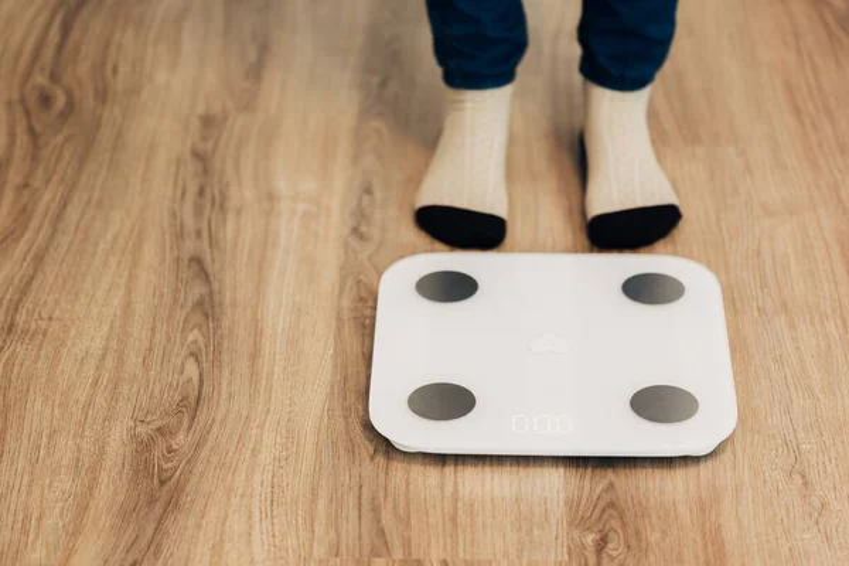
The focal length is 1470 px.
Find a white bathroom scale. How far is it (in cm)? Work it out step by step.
Location: (551, 357)
Endpoints: (375, 351), (729, 360)
Size in pixels = sqrt((729 - 375)**2 + (360 - 351)**2) = 354 px
Actual size ~ 30.0 cm
Depth = focal length * actual size / size in pixels = 1470 * 30.0 / 354 = 124.6 cm
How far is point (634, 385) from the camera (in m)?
1.22
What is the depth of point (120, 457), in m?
1.21
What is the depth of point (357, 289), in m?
1.33
